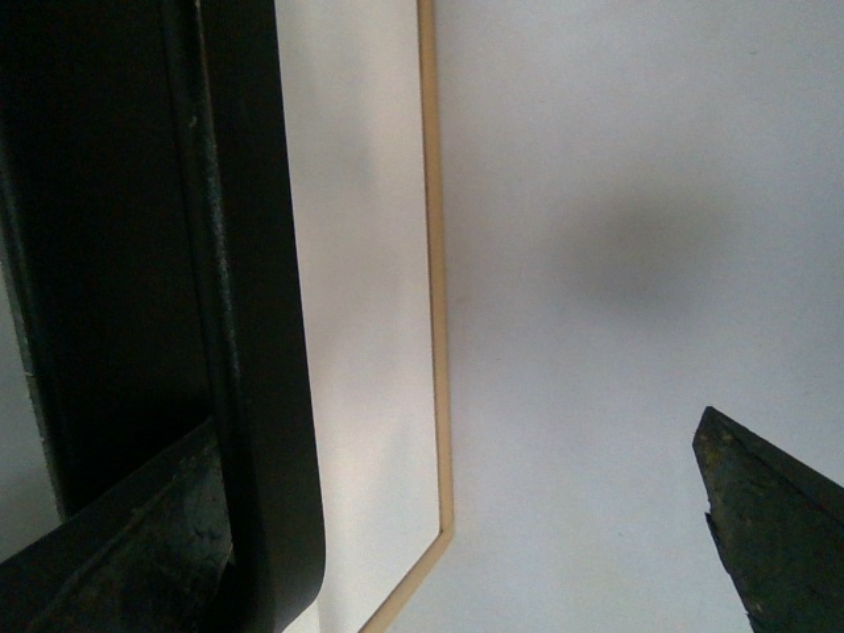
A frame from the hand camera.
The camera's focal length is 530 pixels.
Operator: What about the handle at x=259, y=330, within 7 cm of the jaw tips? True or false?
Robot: true
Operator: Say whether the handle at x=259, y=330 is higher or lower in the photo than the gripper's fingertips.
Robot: higher
